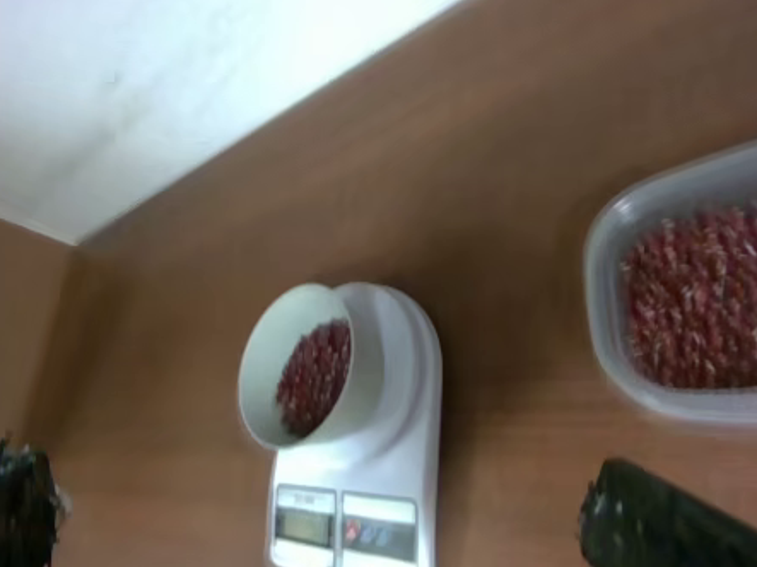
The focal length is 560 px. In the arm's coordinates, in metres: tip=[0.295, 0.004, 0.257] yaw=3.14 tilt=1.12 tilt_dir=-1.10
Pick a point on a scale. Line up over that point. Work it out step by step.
Scale: at (354, 482)
Going straight down, the gripper lands at: (710, 546)
Gap right in the image ~ -0.208 m
Gap up in the image ~ 0.048 m
Image right, in the arm's axes = (cos(yaw), sin(yaw)) = (cos(3.14), sin(3.14)) = (-1.000, 0.002)
Image up, in the arm's axes = (-sin(yaw), cos(yaw)) = (-0.002, -1.000)
Move = gap right * image right + gap up * image up = -0.208 * (-1.000, 0.002) + 0.048 * (-0.002, -1.000) = (0.208, -0.048) m
Target = tip + move = (0.295, 0.004) + (0.208, -0.048) = (0.503, -0.044) m
Distance to move = sqrt(0.208**2 + (-0.048)**2) = 0.213 m
Lined up before moving (within 0.02 m)? 0.213 >= 0.02, so no
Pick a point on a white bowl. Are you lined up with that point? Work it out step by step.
White bowl: at (308, 306)
Going straight down, the gripper lands at: (710, 546)
Gap right in the image ~ -0.212 m
Gap up in the image ~ 0.173 m
Image right, in the arm's axes = (cos(yaw), sin(yaw)) = (cos(3.14), sin(3.14)) = (-1.000, 0.002)
Image up, in the arm's axes = (-sin(yaw), cos(yaw)) = (-0.002, -1.000)
Move = gap right * image right + gap up * image up = -0.212 * (-1.000, 0.002) + 0.173 * (-0.002, -1.000) = (0.212, -0.173) m
Target = tip + move = (0.295, 0.004) + (0.212, -0.173) = (0.507, -0.169) m
Distance to move = sqrt(0.212**2 + (-0.173)**2) = 0.274 m
Lined up (within 0.02 m)? 0.274 >= 0.02, so no
